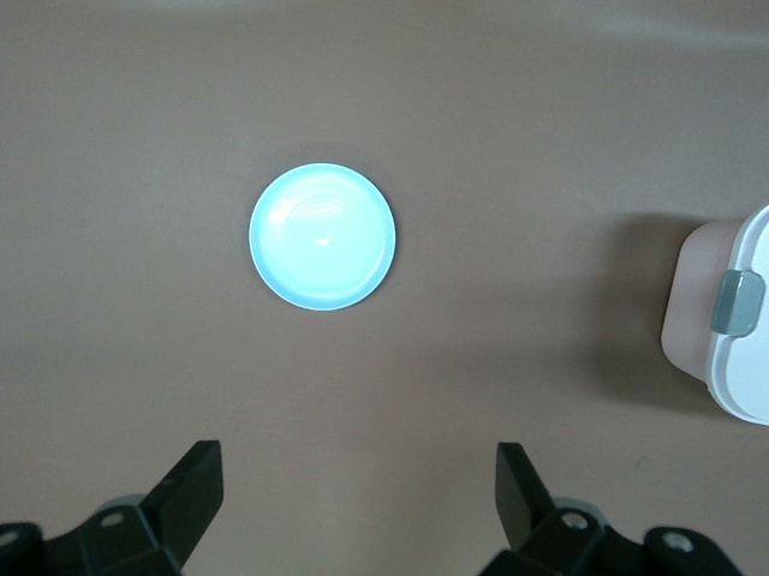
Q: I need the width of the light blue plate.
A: Around 7.3in.
